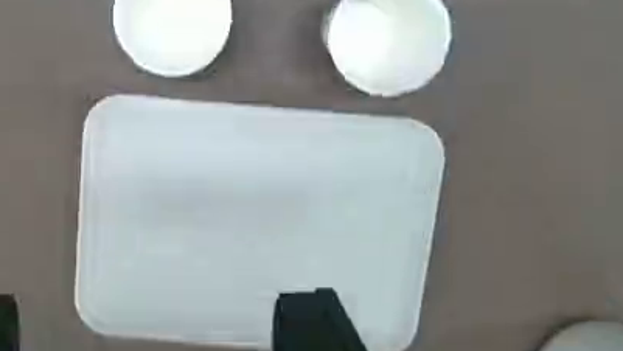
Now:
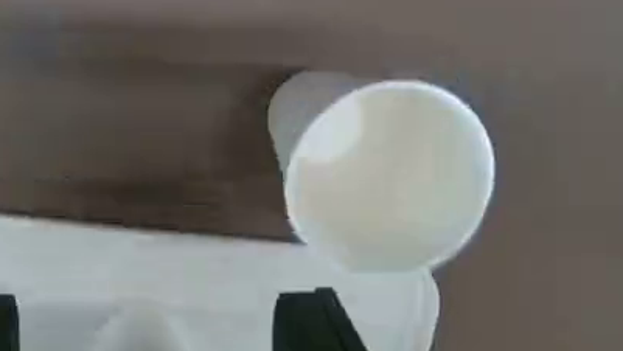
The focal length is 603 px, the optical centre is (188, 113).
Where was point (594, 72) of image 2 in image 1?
out of view
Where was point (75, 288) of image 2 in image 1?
[199, 148]
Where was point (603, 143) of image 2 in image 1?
[558, 41]
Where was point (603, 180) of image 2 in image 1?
[560, 68]
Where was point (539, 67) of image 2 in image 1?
out of view
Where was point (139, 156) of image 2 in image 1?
[239, 58]
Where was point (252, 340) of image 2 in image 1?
[317, 185]
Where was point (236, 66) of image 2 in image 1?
out of view
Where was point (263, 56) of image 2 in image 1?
out of view
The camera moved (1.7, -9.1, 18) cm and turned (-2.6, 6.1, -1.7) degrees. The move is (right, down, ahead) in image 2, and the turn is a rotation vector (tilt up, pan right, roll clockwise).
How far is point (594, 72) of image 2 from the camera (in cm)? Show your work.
Match in image 1: out of view, so can't triangulate
Depth ≈ 33.1 cm
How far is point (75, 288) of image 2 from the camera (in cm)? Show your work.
Match in image 1: (199, 148)
Lens distortion: small
Corrected for the turn = (199, 148) rotated by (2.6, -6.1, 1.7) degrees = (134, 120)
Disparity in y = 120 − 288 = -168 px
Pixels from centre = 120 − 113 = 7 px
Depth = (focal length × move down − pixels from centre × move ahead) / disparity = (603 × (-9.1) − 7 × 18) / (-168) = (-5487.3 − 126) / (-168) = -5613.3 / (-168) = 33.4 cm
